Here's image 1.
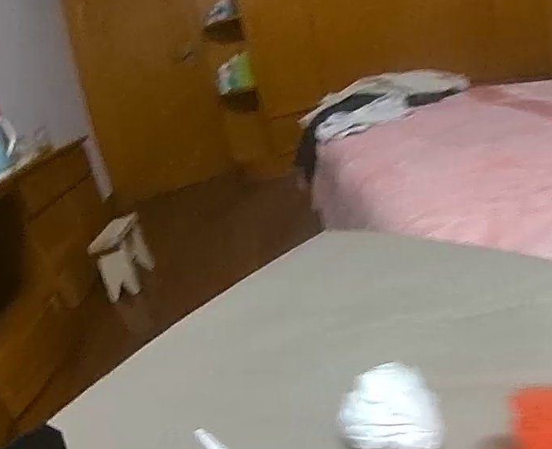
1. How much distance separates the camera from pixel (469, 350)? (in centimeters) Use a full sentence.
Pixel (469, 350) appears at a camera distance of 30.6 cm.
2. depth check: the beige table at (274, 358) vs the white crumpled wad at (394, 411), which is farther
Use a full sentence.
Of the two, the beige table at (274, 358) and the white crumpled wad at (394, 411), the farther is the beige table.
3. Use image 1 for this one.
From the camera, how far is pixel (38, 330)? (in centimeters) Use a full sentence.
The depth at pixel (38, 330) is 147.9 cm.
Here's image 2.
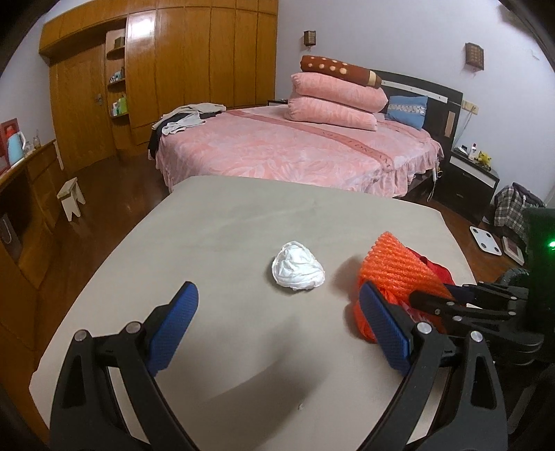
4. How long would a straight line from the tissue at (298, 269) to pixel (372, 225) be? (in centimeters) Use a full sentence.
A string stretched from the tissue at (298, 269) to pixel (372, 225) would measure 18.7 cm.
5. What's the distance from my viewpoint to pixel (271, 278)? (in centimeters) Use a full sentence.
The estimated depth of pixel (271, 278) from the camera is 24.3 cm.
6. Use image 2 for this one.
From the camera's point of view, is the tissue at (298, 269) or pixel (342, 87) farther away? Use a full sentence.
Between pixel (342, 87) and the tissue at (298, 269), the greater distance from the camera belongs to pixel (342, 87).
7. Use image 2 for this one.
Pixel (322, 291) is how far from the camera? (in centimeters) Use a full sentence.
Pixel (322, 291) appears at a camera distance of 22.9 cm.
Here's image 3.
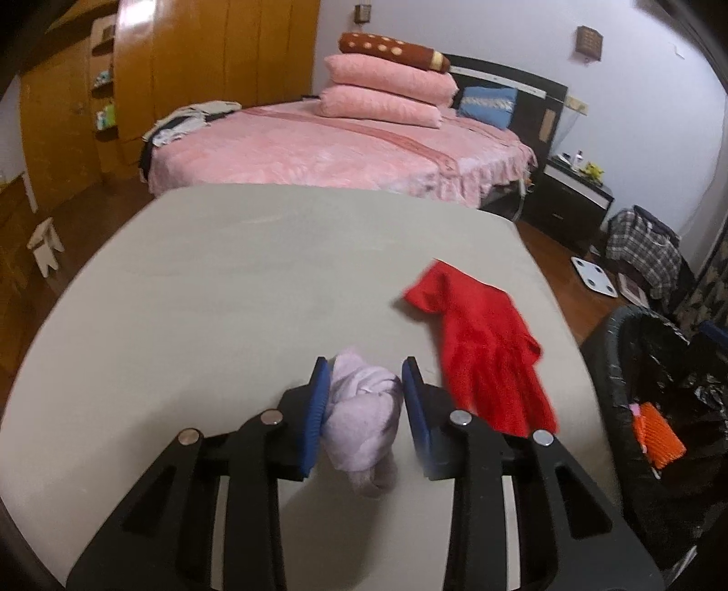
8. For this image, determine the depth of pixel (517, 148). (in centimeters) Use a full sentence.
Pixel (517, 148) is at a depth of 130.6 cm.
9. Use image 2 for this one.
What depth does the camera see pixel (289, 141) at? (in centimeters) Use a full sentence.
From the lens, pixel (289, 141) is about 84.6 cm away.
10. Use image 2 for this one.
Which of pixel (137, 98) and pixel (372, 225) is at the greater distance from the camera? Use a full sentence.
Between pixel (137, 98) and pixel (372, 225), the one lying at greater depth is pixel (137, 98).
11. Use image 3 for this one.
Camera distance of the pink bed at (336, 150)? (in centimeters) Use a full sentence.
The camera sees the pink bed at (336, 150) at a depth of 69.5 cm.
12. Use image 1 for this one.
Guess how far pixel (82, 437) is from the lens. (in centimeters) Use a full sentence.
The depth of pixel (82, 437) is 34.6 cm.
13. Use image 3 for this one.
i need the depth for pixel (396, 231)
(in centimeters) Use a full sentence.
The range from the camera to pixel (396, 231) is 31.3 cm.
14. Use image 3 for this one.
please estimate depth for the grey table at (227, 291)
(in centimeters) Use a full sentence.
The camera is separated from the grey table at (227, 291) by 22.0 cm.
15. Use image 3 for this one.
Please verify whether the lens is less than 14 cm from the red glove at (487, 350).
Nope.
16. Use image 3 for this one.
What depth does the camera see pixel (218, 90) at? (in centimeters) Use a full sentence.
From where the picture was taken, pixel (218, 90) is about 198.1 cm away.
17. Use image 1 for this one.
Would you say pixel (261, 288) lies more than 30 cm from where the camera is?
Yep.
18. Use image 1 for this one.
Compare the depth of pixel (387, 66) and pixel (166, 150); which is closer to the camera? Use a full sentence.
Between pixel (387, 66) and pixel (166, 150), the one closer to the camera is pixel (387, 66).
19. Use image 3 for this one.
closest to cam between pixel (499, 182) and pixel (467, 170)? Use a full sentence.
Between pixel (499, 182) and pixel (467, 170), the one closer to the camera is pixel (467, 170).
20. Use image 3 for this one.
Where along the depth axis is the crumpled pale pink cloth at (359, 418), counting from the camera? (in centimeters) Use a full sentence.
The crumpled pale pink cloth at (359, 418) sits 9.6 cm from the camera.
